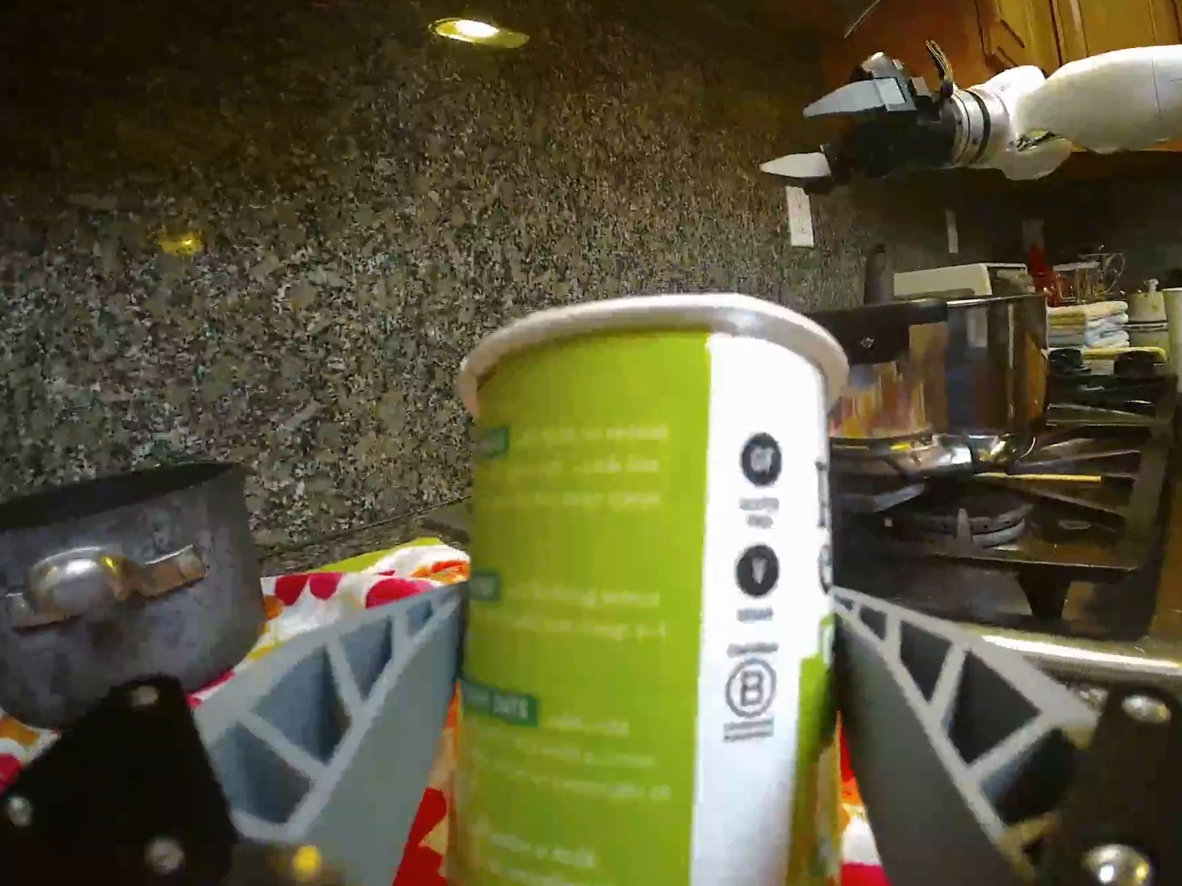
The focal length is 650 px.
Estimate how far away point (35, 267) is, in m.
0.366
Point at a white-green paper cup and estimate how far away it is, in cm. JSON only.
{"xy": [645, 810], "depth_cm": 8.0}
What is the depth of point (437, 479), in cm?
59.8
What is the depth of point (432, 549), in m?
0.442
